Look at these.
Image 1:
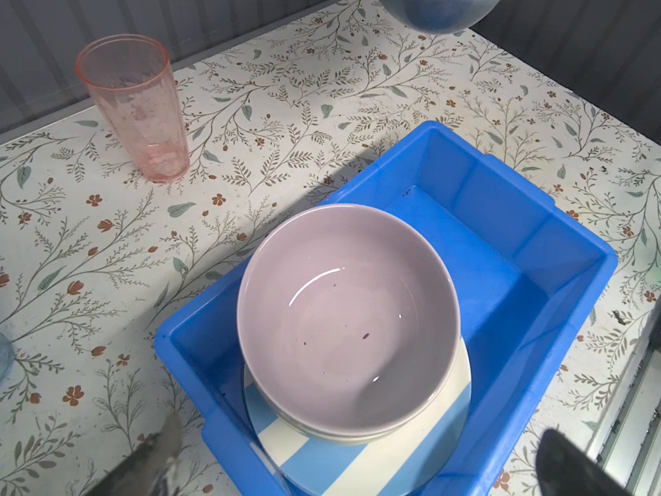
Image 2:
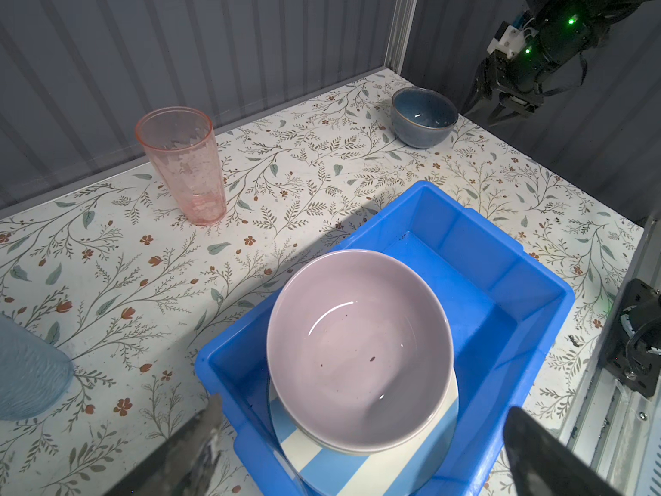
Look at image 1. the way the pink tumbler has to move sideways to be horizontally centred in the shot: right.
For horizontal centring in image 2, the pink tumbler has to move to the right.
